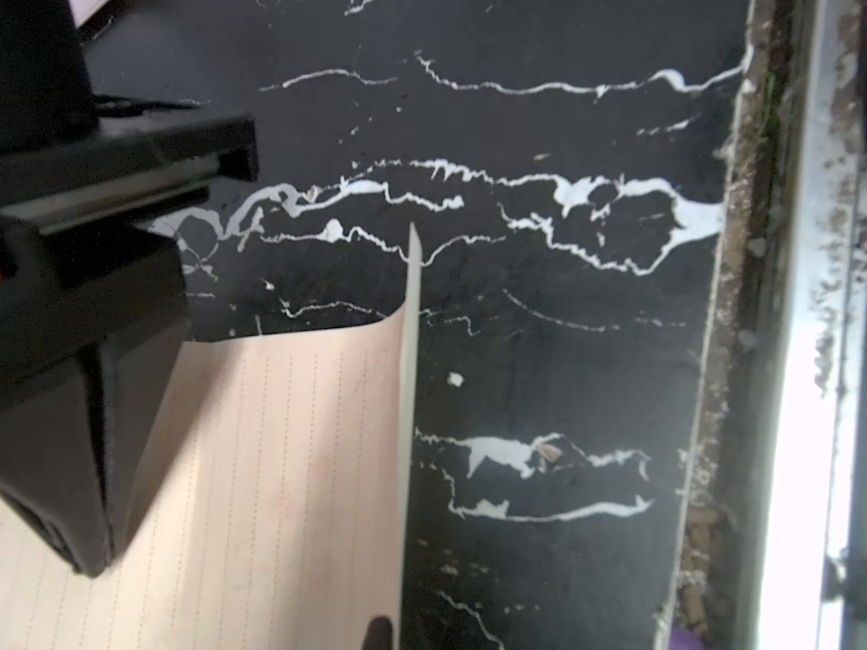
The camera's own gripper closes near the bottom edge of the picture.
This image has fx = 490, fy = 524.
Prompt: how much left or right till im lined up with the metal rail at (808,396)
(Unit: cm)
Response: right: 8.3

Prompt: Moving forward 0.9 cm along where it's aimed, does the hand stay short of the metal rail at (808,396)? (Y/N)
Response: Y.

